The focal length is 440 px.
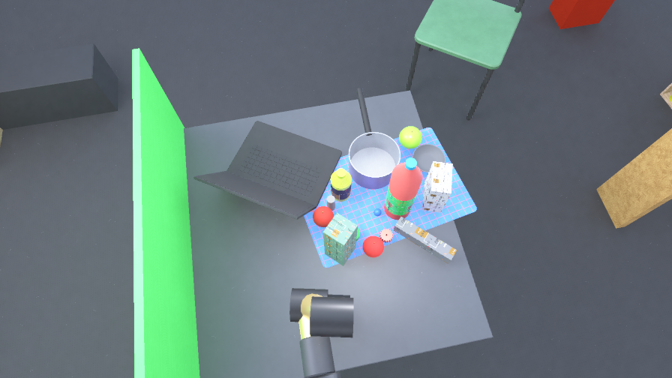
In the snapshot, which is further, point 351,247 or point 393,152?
point 393,152

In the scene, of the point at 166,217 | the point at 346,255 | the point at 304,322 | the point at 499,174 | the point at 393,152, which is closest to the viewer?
the point at 304,322

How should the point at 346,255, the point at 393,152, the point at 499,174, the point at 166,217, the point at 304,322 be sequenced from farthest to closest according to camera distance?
the point at 499,174
the point at 393,152
the point at 346,255
the point at 166,217
the point at 304,322

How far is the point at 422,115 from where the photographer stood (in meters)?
2.542

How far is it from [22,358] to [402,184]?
75.98 inches

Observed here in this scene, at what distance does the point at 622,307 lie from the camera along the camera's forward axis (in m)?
2.082

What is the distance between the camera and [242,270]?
1387 mm

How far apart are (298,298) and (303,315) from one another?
36mm

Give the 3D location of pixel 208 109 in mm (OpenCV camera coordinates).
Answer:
(-735, -462, 2569)

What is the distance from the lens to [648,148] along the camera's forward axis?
1.946 metres

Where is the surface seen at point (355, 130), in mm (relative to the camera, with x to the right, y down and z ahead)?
(72, -212, 1604)

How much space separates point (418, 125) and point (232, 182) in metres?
0.690

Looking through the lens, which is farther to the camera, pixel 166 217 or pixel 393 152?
pixel 393 152

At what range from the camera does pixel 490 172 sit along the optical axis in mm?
2385

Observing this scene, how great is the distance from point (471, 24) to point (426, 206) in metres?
1.242

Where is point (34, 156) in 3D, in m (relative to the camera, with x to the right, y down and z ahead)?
(-1.653, -0.179, 2.441)

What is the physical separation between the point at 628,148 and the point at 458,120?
0.928 metres

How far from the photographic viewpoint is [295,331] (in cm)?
130.8

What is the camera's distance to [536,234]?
2.236 m

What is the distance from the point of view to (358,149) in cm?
154.9

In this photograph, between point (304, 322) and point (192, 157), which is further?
point (192, 157)

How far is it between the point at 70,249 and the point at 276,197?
56.14 inches

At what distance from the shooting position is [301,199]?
147.4 centimetres
